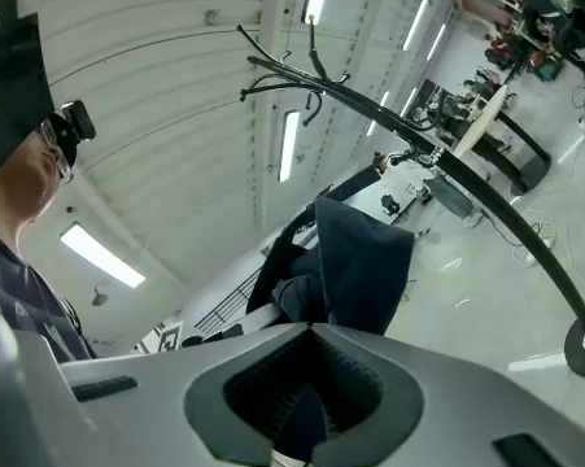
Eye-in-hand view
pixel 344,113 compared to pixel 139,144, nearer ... pixel 139,144
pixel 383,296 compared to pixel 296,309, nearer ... pixel 383,296
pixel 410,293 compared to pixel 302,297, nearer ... pixel 302,297
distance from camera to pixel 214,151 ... 2.15 metres
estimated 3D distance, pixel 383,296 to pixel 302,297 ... 0.07 metres
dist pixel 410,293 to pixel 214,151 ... 3.05 metres
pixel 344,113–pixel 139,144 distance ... 3.33 metres
